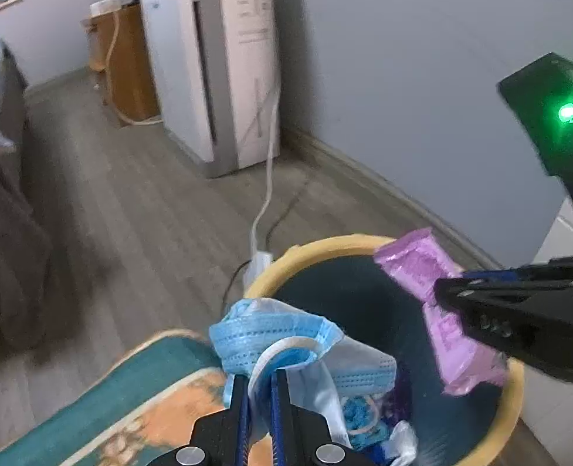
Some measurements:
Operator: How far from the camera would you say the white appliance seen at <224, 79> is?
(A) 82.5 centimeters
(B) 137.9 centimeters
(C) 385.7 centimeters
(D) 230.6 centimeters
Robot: A
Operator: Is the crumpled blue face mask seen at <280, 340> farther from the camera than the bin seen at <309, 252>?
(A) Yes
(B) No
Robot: B
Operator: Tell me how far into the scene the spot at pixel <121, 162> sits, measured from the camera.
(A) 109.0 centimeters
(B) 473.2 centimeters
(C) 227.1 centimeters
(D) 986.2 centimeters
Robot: A
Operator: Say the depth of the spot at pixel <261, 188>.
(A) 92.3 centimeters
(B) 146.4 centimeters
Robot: A
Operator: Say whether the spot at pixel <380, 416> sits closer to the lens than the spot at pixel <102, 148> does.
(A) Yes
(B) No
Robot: A
